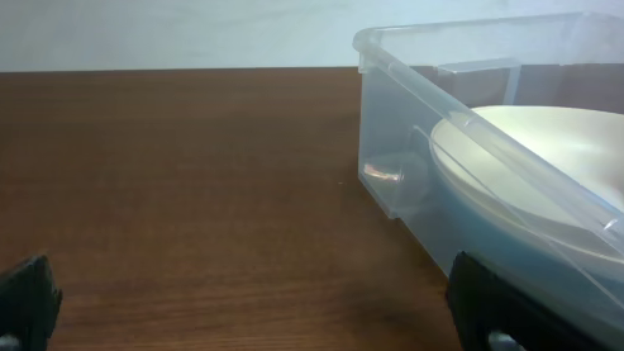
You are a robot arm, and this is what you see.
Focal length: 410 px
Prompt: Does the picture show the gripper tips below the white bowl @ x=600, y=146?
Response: yes

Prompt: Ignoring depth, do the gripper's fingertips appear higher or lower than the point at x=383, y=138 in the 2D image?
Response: lower

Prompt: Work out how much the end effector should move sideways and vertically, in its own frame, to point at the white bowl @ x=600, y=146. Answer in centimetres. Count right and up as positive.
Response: (29.8, -9.5)

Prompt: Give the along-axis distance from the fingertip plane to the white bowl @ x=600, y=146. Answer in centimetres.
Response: 24.1

